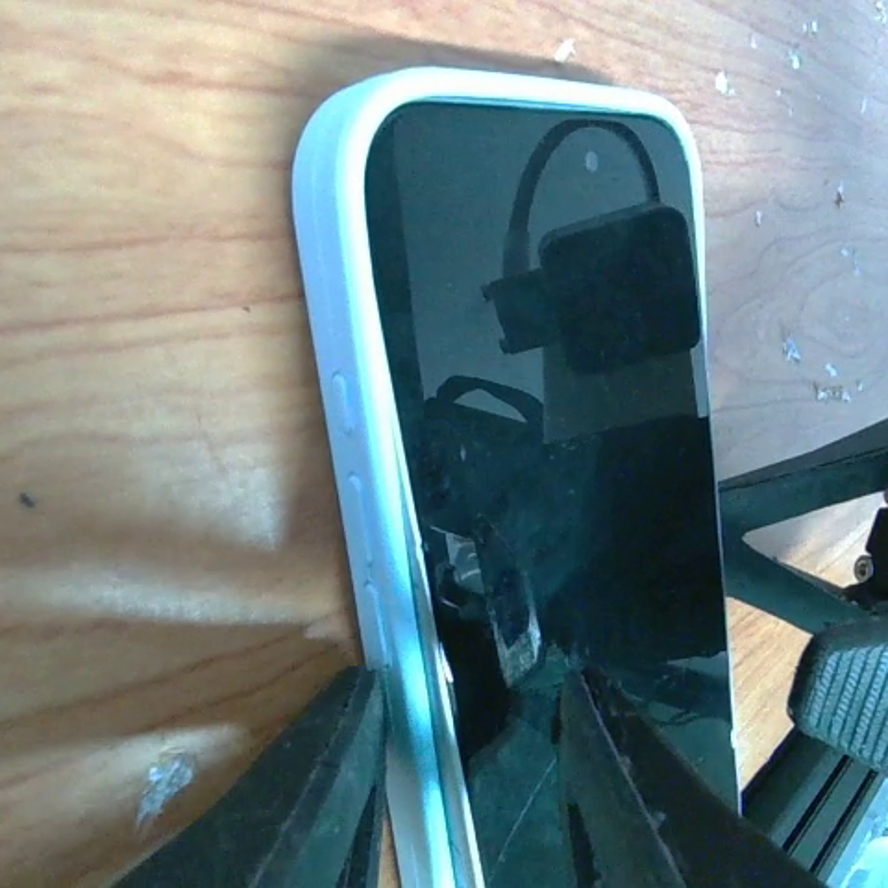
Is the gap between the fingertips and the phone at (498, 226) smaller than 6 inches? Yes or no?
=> Yes.
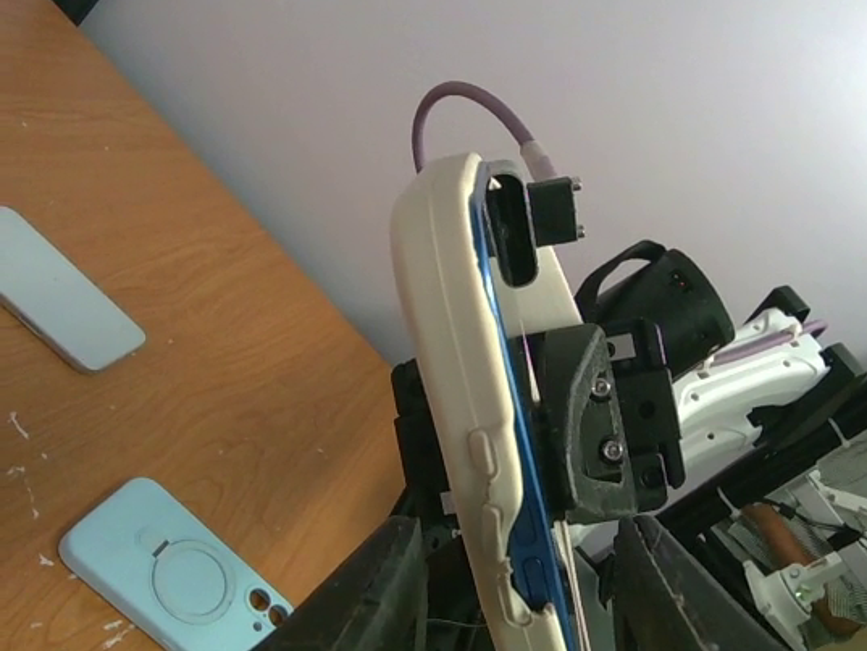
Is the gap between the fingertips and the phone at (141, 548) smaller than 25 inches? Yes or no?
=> Yes.
